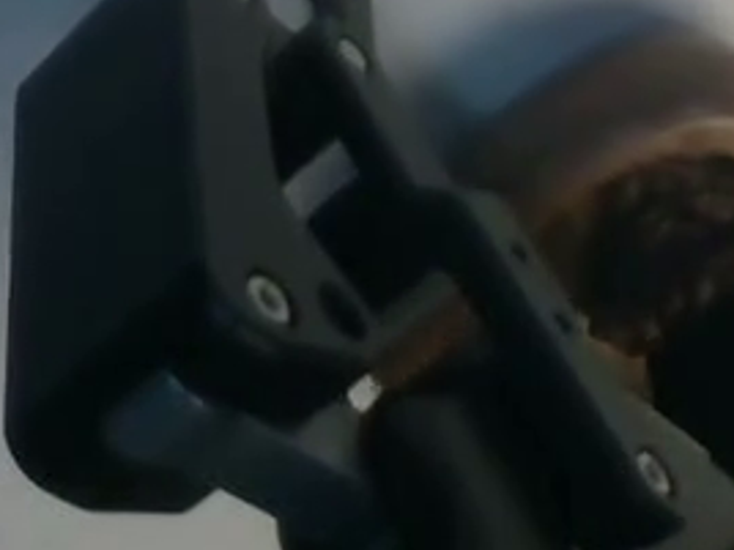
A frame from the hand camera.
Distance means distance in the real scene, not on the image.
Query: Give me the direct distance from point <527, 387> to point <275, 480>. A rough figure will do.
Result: 30 millimetres.
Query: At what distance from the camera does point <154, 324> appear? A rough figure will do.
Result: 136 millimetres.
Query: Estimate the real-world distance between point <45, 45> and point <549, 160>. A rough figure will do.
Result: 75 millimetres.
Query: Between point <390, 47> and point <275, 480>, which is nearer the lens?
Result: Point <275, 480>.
